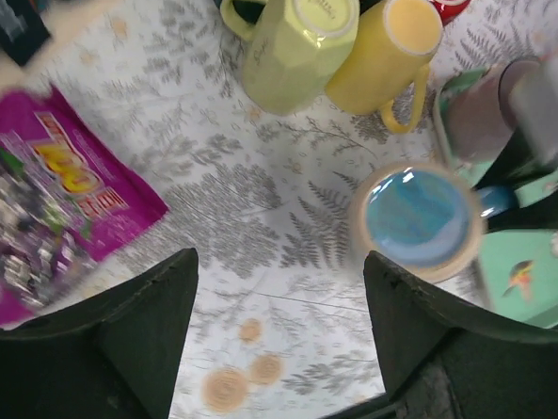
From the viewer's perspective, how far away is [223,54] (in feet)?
1.161

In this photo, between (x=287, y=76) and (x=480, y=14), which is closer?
(x=287, y=76)

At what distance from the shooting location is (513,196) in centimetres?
23.3

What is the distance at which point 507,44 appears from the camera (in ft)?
1.496

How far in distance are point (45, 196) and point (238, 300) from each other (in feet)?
0.578

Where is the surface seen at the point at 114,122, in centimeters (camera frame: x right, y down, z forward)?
(-14.4, -7.6, 32.1)

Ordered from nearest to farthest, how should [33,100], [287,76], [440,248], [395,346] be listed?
[395,346]
[440,248]
[33,100]
[287,76]

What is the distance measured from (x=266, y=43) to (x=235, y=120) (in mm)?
87

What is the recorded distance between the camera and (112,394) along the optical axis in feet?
0.253

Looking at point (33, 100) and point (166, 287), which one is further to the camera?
point (33, 100)

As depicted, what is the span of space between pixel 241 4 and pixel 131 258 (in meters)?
0.244

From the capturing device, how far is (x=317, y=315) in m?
0.354

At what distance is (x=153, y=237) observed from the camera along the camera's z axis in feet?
1.053

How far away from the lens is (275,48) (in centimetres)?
27.7

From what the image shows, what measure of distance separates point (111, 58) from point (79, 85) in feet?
0.120

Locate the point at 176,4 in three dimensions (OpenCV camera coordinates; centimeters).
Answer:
(-9.7, -19.4, 34.6)

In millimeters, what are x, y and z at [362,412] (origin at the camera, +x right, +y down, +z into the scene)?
(83, 201, 358)

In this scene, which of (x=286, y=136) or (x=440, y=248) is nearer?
(x=440, y=248)

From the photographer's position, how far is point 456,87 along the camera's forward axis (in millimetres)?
422

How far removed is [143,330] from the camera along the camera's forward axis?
0.305 feet

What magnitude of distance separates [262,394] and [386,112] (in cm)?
30.0

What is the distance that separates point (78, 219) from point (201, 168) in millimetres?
120

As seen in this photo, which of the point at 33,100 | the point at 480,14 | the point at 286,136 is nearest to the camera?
the point at 33,100
